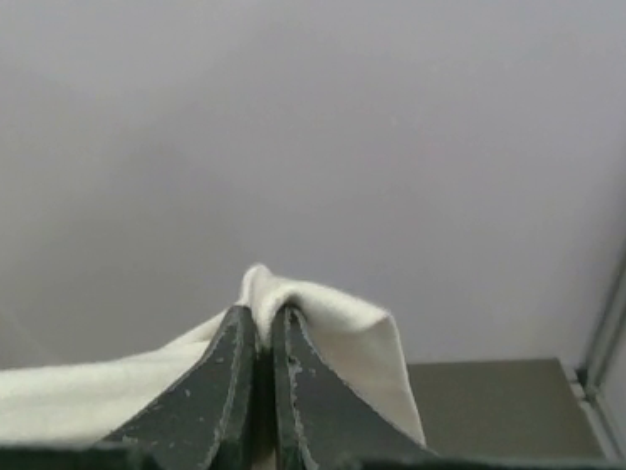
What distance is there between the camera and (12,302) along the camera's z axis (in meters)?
0.815

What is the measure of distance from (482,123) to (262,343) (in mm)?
617

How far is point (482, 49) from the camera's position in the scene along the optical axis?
0.641 m

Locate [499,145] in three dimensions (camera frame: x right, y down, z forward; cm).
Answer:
(19.8, -9.6, 70.9)

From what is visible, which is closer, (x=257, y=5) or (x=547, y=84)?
(x=257, y=5)

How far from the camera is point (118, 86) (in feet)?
2.104

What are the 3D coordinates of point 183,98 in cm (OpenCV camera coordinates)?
(-13.0, -13.7, 65.3)

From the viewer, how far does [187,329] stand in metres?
0.856

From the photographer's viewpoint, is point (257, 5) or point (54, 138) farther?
point (54, 138)

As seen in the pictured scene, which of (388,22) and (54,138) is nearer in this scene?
(388,22)

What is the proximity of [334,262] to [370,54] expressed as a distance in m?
0.265

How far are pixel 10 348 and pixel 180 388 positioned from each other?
872mm

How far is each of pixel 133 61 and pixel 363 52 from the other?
8.75 inches

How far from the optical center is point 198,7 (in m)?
0.598

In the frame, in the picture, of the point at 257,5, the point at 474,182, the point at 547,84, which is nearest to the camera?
the point at 257,5

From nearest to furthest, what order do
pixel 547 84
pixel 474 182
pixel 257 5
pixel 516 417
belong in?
pixel 257 5 → pixel 547 84 → pixel 474 182 → pixel 516 417

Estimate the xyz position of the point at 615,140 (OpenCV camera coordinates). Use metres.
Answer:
(0.322, -0.102, 0.713)

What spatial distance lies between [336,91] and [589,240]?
37.1cm

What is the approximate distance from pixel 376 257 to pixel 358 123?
18.5 cm

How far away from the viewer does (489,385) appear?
892 millimetres

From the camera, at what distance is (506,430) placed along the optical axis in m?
0.837

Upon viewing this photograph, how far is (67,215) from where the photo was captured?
0.735m

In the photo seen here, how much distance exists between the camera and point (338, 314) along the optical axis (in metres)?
0.144
